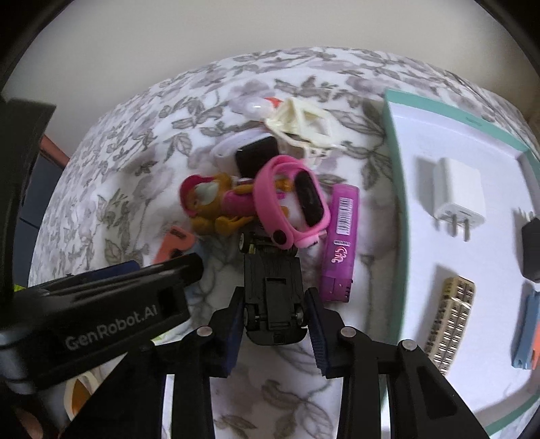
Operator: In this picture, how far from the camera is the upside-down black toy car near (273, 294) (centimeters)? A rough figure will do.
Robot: 11 centimeters.
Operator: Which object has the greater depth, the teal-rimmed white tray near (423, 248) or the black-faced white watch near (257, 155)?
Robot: The black-faced white watch.
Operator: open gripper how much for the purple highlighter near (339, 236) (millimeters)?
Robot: 20 millimeters.
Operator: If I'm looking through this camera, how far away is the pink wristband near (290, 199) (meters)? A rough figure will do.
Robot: 0.13 meters.
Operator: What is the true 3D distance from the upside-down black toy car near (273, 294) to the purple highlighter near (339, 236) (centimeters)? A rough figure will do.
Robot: 5 centimeters.
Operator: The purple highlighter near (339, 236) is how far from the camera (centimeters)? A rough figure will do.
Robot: 13 centimeters.
